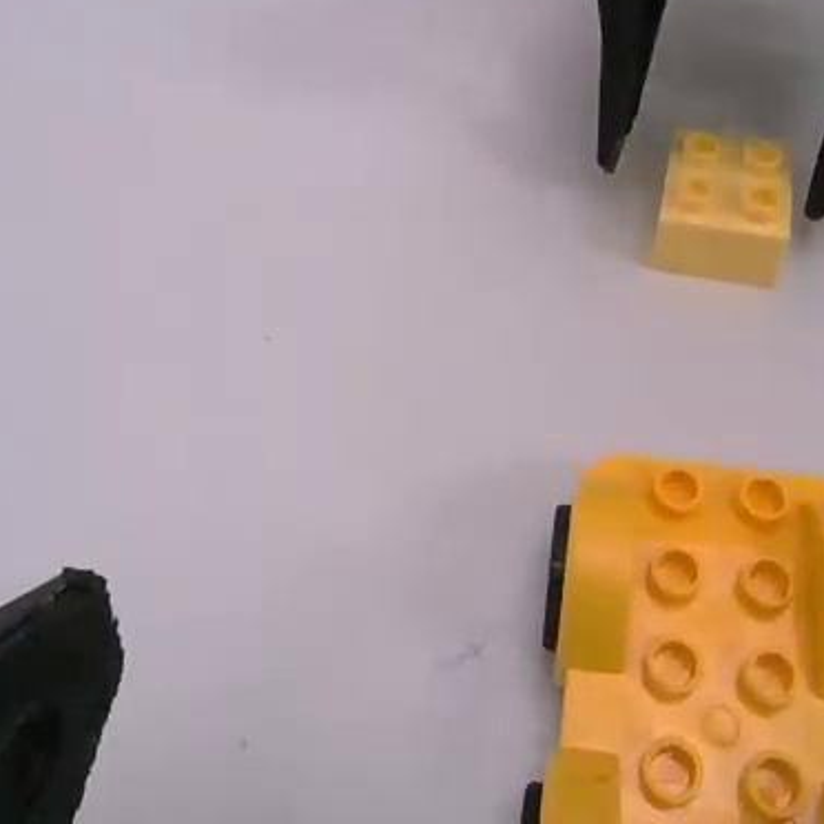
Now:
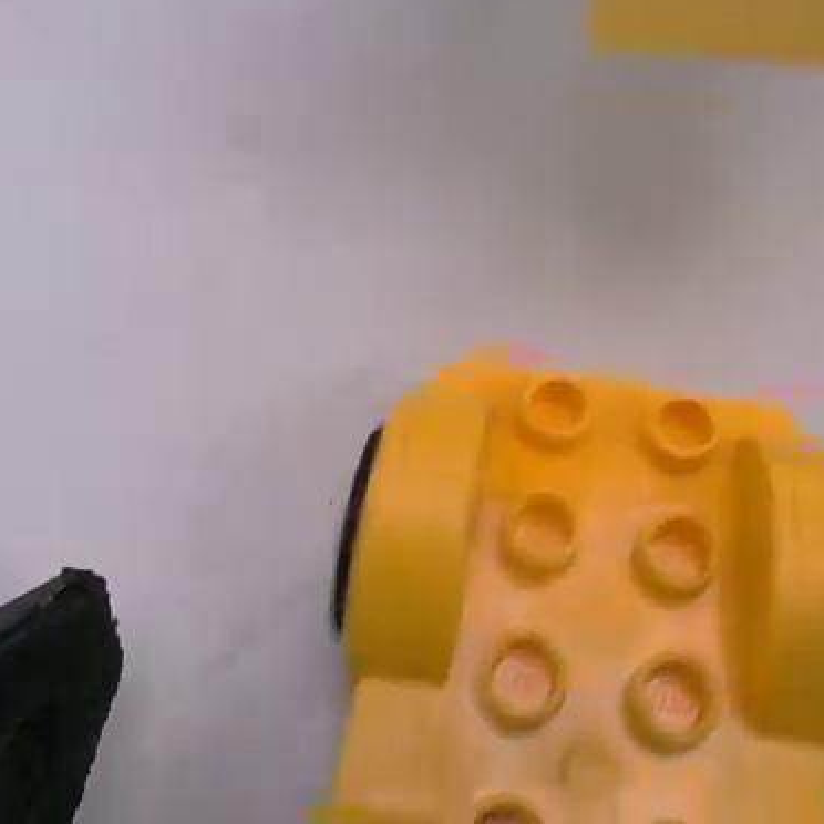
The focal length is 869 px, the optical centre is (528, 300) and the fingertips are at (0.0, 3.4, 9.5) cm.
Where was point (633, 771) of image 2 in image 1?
[748, 723]
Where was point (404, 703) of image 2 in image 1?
[597, 684]
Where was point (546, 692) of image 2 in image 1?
[687, 675]
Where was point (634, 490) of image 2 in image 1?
[734, 542]
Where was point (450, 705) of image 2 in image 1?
[627, 685]
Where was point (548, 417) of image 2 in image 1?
[673, 495]
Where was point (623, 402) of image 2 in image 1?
[722, 482]
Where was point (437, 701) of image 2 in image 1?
[618, 682]
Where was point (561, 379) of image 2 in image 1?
[680, 469]
